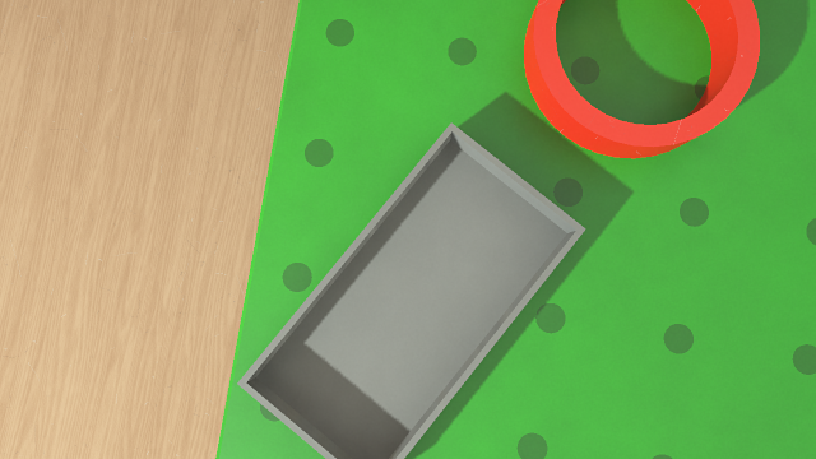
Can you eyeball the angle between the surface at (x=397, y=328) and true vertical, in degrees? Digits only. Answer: 90
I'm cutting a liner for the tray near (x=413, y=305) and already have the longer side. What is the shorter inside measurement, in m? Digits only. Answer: 0.066
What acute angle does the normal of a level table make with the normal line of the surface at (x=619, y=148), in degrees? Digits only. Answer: 89
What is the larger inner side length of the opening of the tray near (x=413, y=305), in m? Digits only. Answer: 0.134
